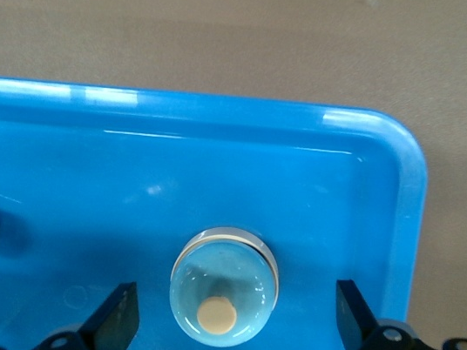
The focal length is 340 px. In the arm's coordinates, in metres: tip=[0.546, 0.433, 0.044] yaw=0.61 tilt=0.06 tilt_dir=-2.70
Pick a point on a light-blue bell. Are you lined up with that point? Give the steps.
Light-blue bell: at (225, 293)
Spot straight below the gripper: (239, 276)
Error right in the picture: about -0.007 m
Error up in the picture: about -0.007 m
Picture right, in the arm's axes = (cos(yaw), sin(yaw)) = (cos(0.61), sin(0.61)) = (0.820, 0.573)
Picture up, in the arm's axes = (-sin(yaw), cos(yaw)) = (-0.573, 0.820)
Move = error right * picture right + error up * picture up = -0.007 * (0.820, 0.573) + (-0.007) * (-0.573, 0.820) = (-0.002, -0.010) m
Target = tip + move = (0.546, 0.433) + (-0.002, -0.010) = (0.544, 0.423) m
Distance to move = sqrt((-0.002)^2 + (-0.010)^2) = 0.010 m
Lined up (within 0.02 m)? 0.010 < 0.02, so yes
